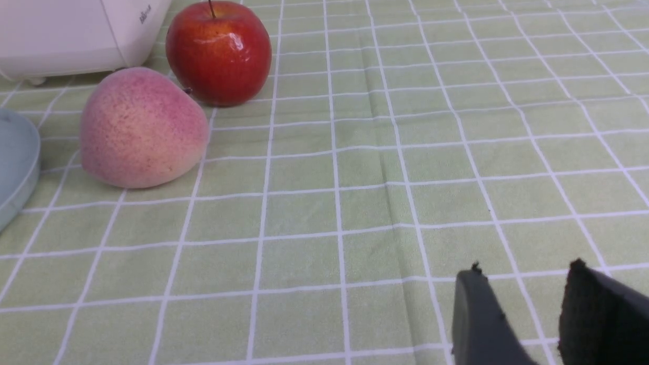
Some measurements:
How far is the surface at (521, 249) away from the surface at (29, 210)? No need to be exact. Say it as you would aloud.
thirty-one centimetres
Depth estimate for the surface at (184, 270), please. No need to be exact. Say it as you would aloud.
twenty-eight centimetres
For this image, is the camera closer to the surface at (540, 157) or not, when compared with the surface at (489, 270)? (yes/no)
no
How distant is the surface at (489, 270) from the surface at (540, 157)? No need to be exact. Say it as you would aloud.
eleven centimetres
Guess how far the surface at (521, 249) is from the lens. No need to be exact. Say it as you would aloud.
twenty-seven centimetres
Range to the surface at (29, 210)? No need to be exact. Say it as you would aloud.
thirty-two centimetres
